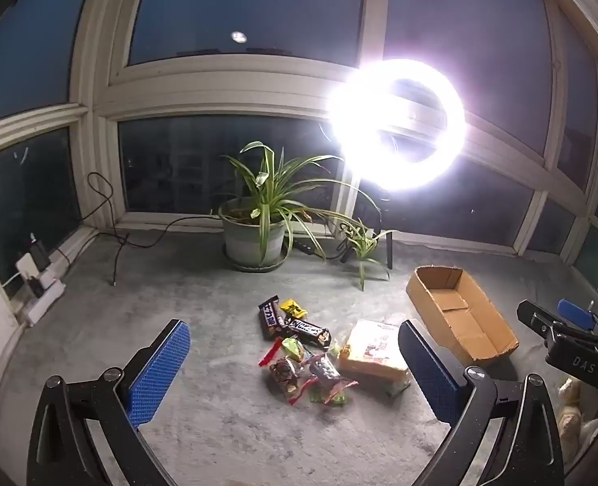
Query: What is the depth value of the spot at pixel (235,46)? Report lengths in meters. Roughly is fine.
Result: 0.43 m.
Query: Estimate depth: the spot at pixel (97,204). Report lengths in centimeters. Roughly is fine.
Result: 54 cm.
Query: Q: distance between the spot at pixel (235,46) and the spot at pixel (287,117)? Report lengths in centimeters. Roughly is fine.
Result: 23 cm.
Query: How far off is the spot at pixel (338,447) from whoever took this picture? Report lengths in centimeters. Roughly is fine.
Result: 23 cm.
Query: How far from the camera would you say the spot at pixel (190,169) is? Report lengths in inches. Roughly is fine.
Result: 24 in.
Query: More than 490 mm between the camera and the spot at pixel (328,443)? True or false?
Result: False.
